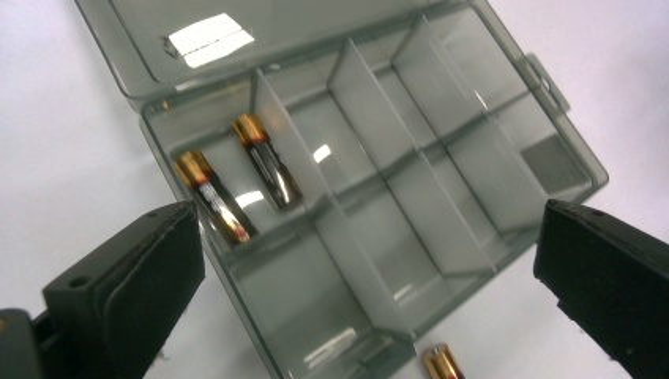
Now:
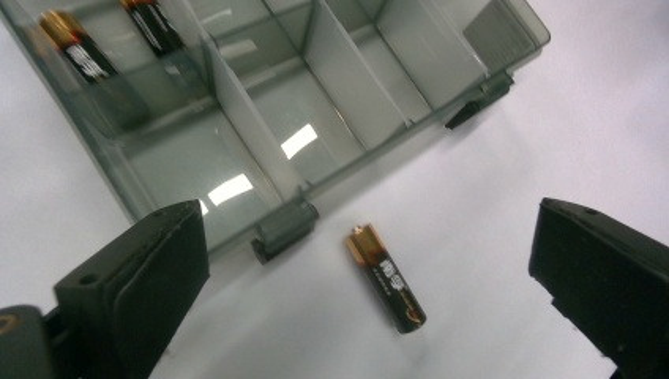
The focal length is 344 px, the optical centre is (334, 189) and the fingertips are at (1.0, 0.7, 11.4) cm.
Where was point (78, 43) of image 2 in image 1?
[207, 181]
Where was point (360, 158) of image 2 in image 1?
[449, 303]
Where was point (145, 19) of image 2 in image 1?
[261, 155]
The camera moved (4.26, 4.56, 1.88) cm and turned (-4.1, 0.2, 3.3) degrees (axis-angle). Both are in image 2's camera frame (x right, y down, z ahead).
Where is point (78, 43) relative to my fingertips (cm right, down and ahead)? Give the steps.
Same point in image 1: (207, 181)
Lens distortion: small
Without the rotation = (207, 181) rotated by (4.1, -0.2, -3.3) degrees = (204, 164)
Shift in x = 204 - 78 = 126 px
Pixels from centre = 204 - 334 = -130 px
Depth = (focal length * move right - pixels from centre * move ahead) / shift = (344 * 4.26 - (-130) * 1.88) / 126 = (1465.44 - (-244.4)) / 126 = 1709.84 / 126 = 13.6 cm
Right of the camera ≈ -10.3 cm
Down from the camera ≈ -5.9 cm
From the fingertips = (right, down, depth) - fingertips = (-10.3, -5.9, 13.6) - (1.0, 0.7, 11.4) = (-11.3, -6.6, 2.2) cm
Between the fingers? no
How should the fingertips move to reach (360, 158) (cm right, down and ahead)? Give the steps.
Same point in image 1: (449, 303)
Lens distortion: small
Without the rotation = (449, 303) rotated by (4.1, -0.2, -3.3) degrees = (451, 270)
Shift in y = 270 - 158 = 112 px
Pixels from centre = 270 - 189 = 81 px
Depth = (focal length * move down - pixels from centre * move ahead) / shift = (344 * 4.56 - 81 * 1.88) / 112 = (1568.64 - 152.28) / 112 = 1416.36 / 112 = 12.6 cm
Right of the camera = (x - centre x) * depth / focal length = (360 - 334) * 12.6 / 344 = 1.0 cm
Down from the camera = (y - centre y) * depth / focal length = (158 - 189) * 12.6 / 344 = -1.1 cm
From the fingertips = (right, down, depth) - fingertips = (1.0, -1.1, 12.6) - (1.0, 0.7, 11.4) = (0.0, -1.8, 1.2) cm
Between the fingers? no
